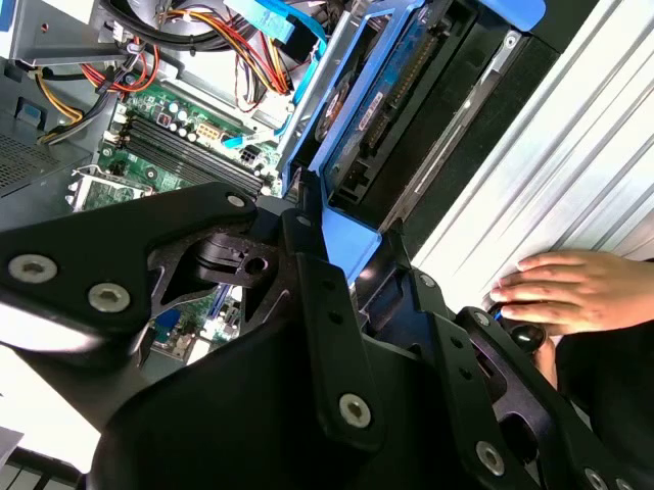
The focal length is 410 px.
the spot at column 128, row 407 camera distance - 2.2 inches
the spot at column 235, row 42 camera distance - 11.3 inches
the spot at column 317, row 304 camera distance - 3.2 inches
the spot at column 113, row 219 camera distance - 3.2 inches
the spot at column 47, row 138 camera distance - 14.2 inches
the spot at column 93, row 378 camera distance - 2.5 inches
